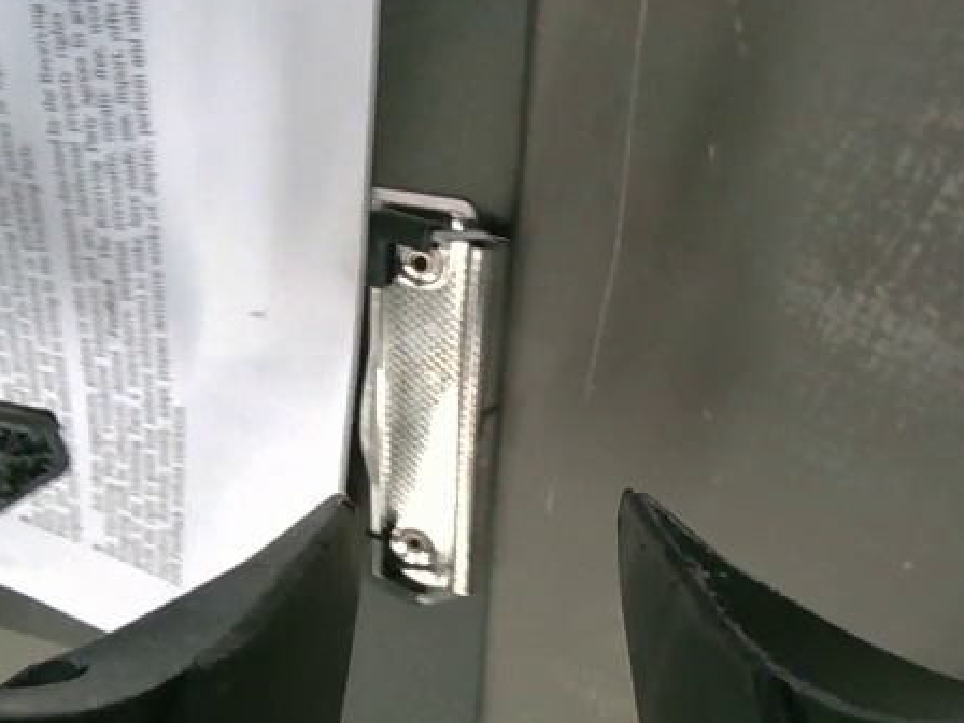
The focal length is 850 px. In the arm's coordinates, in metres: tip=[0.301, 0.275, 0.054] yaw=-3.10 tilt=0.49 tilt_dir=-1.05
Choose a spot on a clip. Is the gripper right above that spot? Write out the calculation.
Clip: at (433, 401)
Where the gripper would land: (535, 411)
Gap right in the image: about -0.022 m
Gap up in the image: about 0.002 m
Image right, in the arm's axes = (cos(yaw), sin(yaw)) = (cos(-3.10), sin(-3.10)) = (-0.999, -0.042)
Image up, in the arm's axes = (-sin(yaw), cos(yaw)) = (0.042, -0.999)
Move = gap right * image right + gap up * image up = -0.022 * (-0.999, -0.042) + 0.002 * (0.042, -0.999) = (0.022, -0.001) m
Goal = tip + move = (0.301, 0.275) + (0.022, -0.001) = (0.323, 0.274) m
Length of the move = sqrt(0.022^2 + (-0.001)^2) = 0.022 m
Lined up (within 0.02 m)? 0.022 >= 0.02, so no
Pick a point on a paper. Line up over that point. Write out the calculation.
Paper: at (102, 194)
Where the gripper would land: (535, 411)
Gap right in the image: about -0.096 m
Gap up in the image: about 0.043 m
Image right, in the arm's axes = (cos(yaw), sin(yaw)) = (cos(-3.10), sin(-3.10)) = (-0.999, -0.042)
Image up, in the arm's axes = (-sin(yaw), cos(yaw)) = (0.042, -0.999)
Move = gap right * image right + gap up * image up = -0.096 * (-0.999, -0.042) + 0.043 * (0.042, -0.999) = (0.098, -0.039) m
Goal = tip + move = (0.301, 0.275) + (0.098, -0.039) = (0.399, 0.236) m
Length of the move = sqrt(0.098^2 + (-0.039)^2) = 0.105 m
Lined up already (within 0.02 m)? 0.105 >= 0.02, so no
